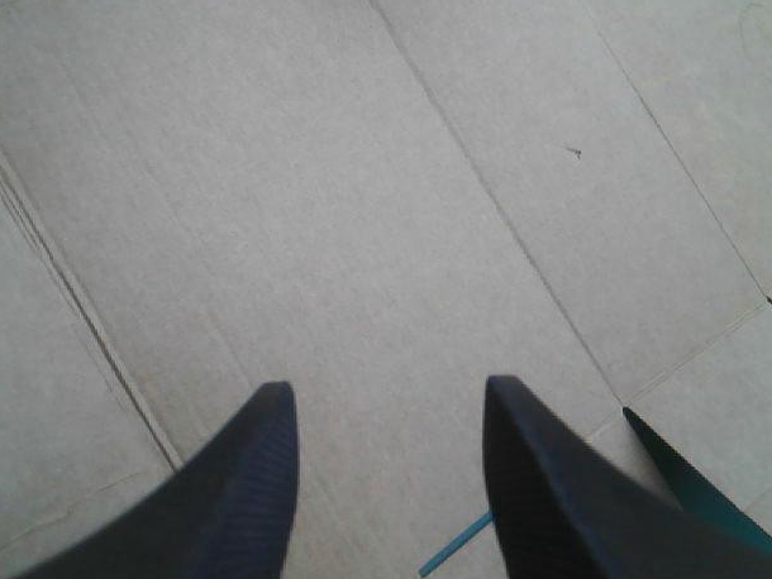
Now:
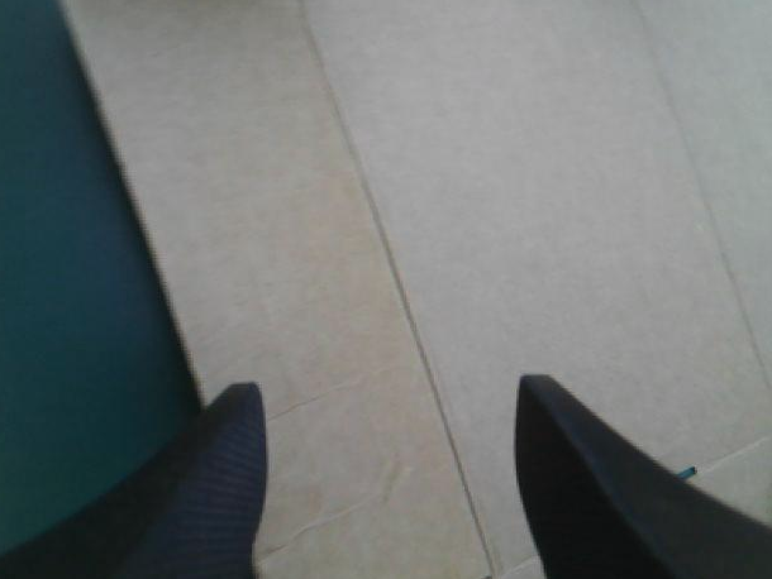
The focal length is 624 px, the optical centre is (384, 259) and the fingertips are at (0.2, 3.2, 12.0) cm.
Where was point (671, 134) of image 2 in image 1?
[434, 127]
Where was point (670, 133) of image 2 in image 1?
[433, 126]
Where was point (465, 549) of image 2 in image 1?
out of view
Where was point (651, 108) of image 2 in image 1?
[405, 105]
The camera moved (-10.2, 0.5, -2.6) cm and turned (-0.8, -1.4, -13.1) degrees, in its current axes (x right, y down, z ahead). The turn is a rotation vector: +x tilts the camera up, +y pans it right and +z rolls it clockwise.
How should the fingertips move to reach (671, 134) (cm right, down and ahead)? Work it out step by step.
Match in image 1: (434, 127)
Lens distortion: small
Without the rotation = (434, 127) rotated by (0.8, 1.4, 13.1) degrees = (479, 134)
Shift in x = 479 - 671 = -192 px
Pixels from centre = 479 - 384 = 95 px
Depth = (focal length * move right - pixels from centre * move ahead) / shift = (624 * (-10.2) - 95 * (-2.6)) / (-192) = (-6364.8 - (-247)) / (-192) = -6117.8 / (-192) = 31.9 cm
Right of the camera ~ 14.4 cm
Down from the camera ~ -6.3 cm
Offset = (right, down, depth) - fingertips = (14.4, -6.3, 31.9) - (0.2, 3.2, 12.0) = (14.2, -9.5, 19.9) cm
Is that point where the fingertips would close? no
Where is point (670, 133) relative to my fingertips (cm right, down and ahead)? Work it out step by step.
Match in image 1: (433, 126)
Lens distortion: small
Without the rotation = (433, 126) rotated by (0.8, 1.4, 13.1) degrees = (478, 133)
Shift in x = 478 - 670 = -192 px
Pixels from centre = 478 - 384 = 94 px
Depth = (focal length * move right - pixels from centre * move ahead) / shift = (624 * (-10.2) - 94 * (-2.6)) / (-192) = (-6364.8 - (-244.4)) / (-192) = -6120.4 / (-192) = 31.9 cm
Right of the camera ~ 14.4 cm
Down from the camera ~ -6.4 cm
Offset = (right, down, depth) - fingertips = (14.4, -6.4, 31.9) - (0.2, 3.2, 12.0) = (14.2, -9.6, 19.9) cm
Is that point where the fingertips would close? no
